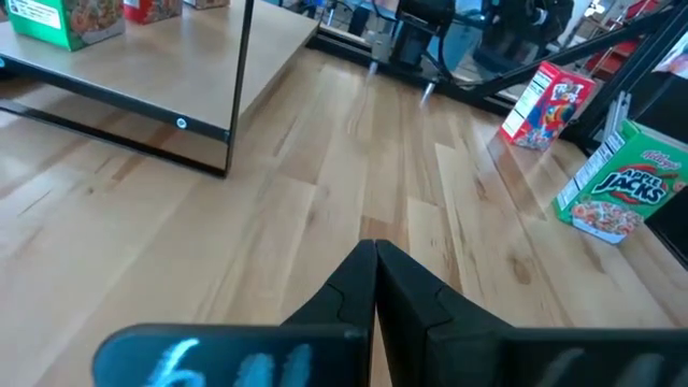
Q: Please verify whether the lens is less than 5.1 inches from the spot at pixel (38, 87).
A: no
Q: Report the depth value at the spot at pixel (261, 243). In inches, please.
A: 9.6 inches
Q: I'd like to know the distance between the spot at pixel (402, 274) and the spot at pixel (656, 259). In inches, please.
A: 19.1 inches
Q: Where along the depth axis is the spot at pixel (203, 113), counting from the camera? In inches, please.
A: 10.3 inches
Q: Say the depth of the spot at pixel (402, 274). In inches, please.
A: 3.1 inches
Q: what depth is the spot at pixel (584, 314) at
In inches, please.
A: 11.5 inches
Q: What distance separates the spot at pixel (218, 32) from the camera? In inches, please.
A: 15.7 inches
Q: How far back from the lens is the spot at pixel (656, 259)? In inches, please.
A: 16.0 inches
